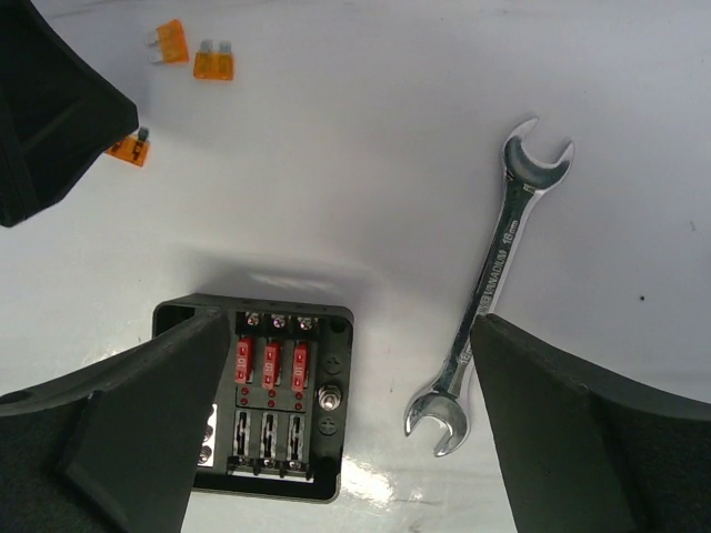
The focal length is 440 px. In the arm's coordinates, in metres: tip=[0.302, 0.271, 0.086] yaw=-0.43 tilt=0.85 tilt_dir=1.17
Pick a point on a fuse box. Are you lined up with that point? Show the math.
Fuse box: pixel (274, 430)
Where the gripper would land, going straight down: (352, 301)
Gap right in the picture: about -0.035 m
Gap up in the picture: about -0.057 m
Picture right, in the arm's axes = (cos(yaw), sin(yaw)) = (cos(-0.43), sin(-0.43)) = (0.909, -0.417)
Picture up, in the arm's axes = (-sin(yaw), cos(yaw)) = (0.417, 0.909)
Move = gap right * picture right + gap up * picture up = -0.035 * (0.909, -0.417) + (-0.057) * (0.417, 0.909) = (-0.056, -0.037) m
Goal = tip + move = (0.302, 0.271) + (-0.056, -0.037) = (0.246, 0.234) m
Length of the move = sqrt((-0.056)^2 + (-0.037)^2) = 0.067 m
Lined up (within 0.02 m)? 0.067 >= 0.02, so no
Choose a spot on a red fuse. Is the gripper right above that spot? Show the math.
Red fuse: pixel (302, 349)
Where the gripper would land, going straight down: (352, 301)
Gap right in the picture: about -0.020 m
Gap up in the picture: about -0.017 m
Picture right, in the arm's axes = (cos(yaw), sin(yaw)) = (cos(-0.43), sin(-0.43)) = (0.909, -0.417)
Picture up, in the arm's axes = (-sin(yaw), cos(yaw)) = (0.417, 0.909)
Move = gap right * picture right + gap up * picture up = -0.020 * (0.909, -0.417) + (-0.017) * (0.417, 0.909) = (-0.025, -0.007) m
Goal = tip + move = (0.302, 0.271) + (-0.025, -0.007) = (0.277, 0.264) m
Length of the move = sqrt((-0.025)^2 + (-0.007)^2) = 0.026 m
Lined up (within 0.02 m)? 0.026 >= 0.02, so no
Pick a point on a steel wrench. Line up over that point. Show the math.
Steel wrench: pixel (529, 178)
Where the gripper would land, going straight down: (352, 301)
Gap right in the picture: about 0.086 m
Gap up in the picture: about 0.062 m
Picture right, in the arm's axes = (cos(yaw), sin(yaw)) = (cos(-0.43), sin(-0.43)) = (0.909, -0.417)
Picture up, in the arm's axes = (-sin(yaw), cos(yaw)) = (0.417, 0.909)
Move = gap right * picture right + gap up * picture up = 0.086 * (0.909, -0.417) + 0.062 * (0.417, 0.909) = (0.104, 0.020) m
Goal = tip + move = (0.302, 0.271) + (0.104, 0.020) = (0.406, 0.291) m
Length of the move = sqrt(0.104^2 + 0.020^2) = 0.106 m
Lined up before moving (within 0.02 m)? 0.106 >= 0.02, so no
